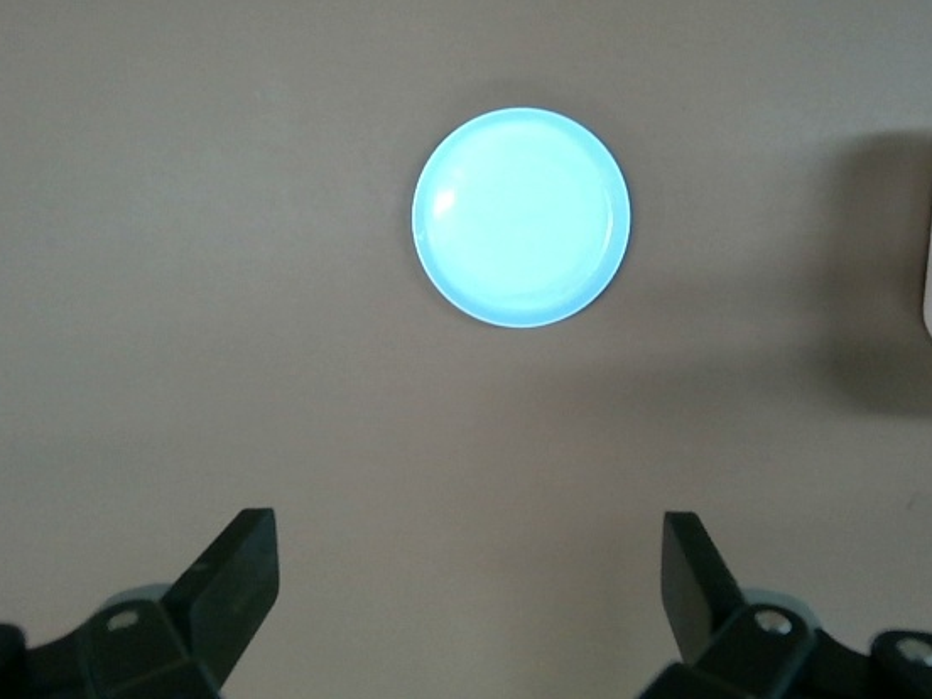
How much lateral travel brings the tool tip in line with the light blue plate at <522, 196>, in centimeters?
right by 2.0 centimeters
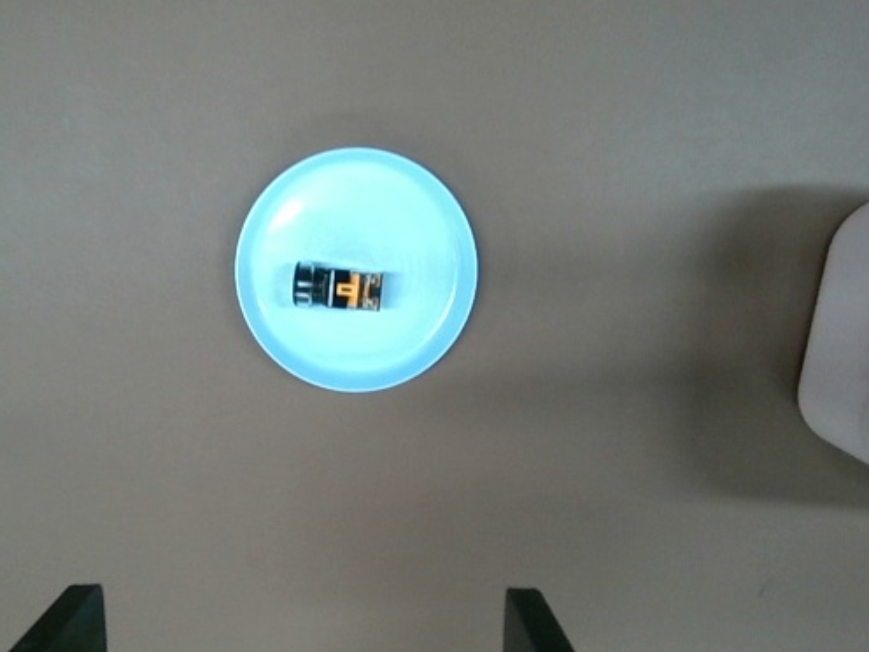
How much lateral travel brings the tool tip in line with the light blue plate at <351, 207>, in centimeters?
right by 1.3 centimeters
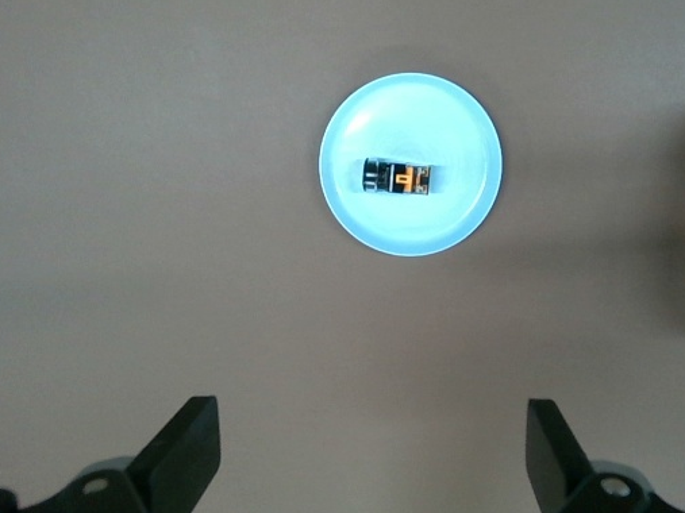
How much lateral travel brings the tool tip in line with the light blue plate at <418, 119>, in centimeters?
right by 2.2 centimeters
